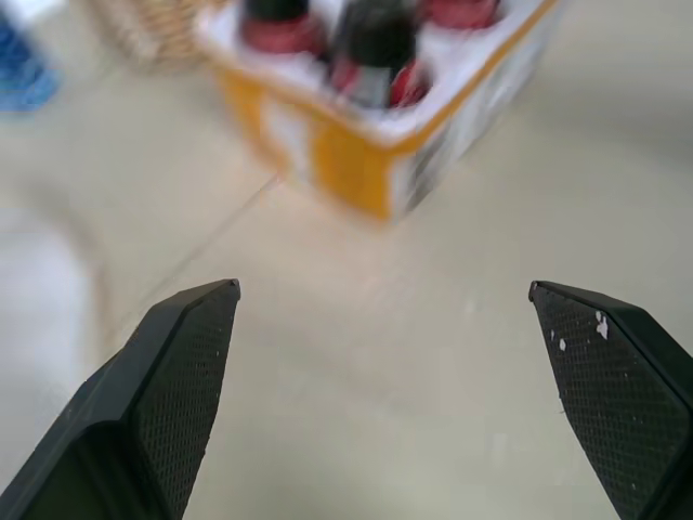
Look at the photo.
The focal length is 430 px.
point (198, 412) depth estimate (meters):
0.076
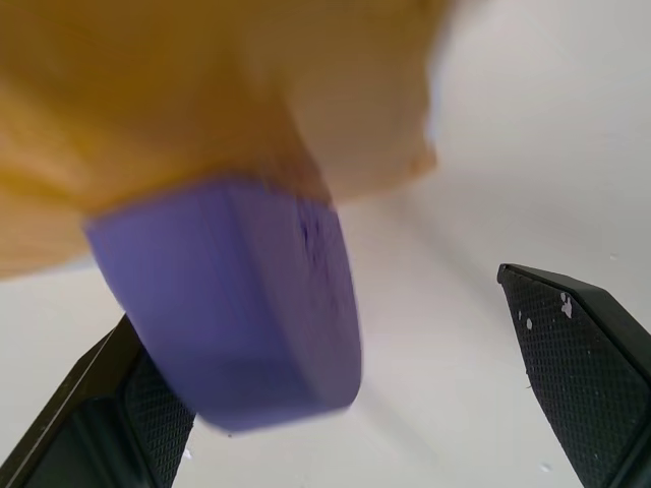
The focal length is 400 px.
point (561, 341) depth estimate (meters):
0.078
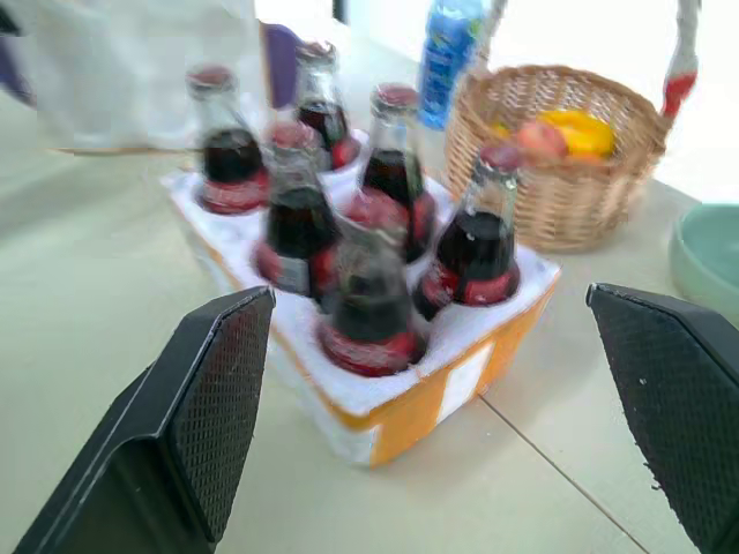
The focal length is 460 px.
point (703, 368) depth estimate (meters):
0.066
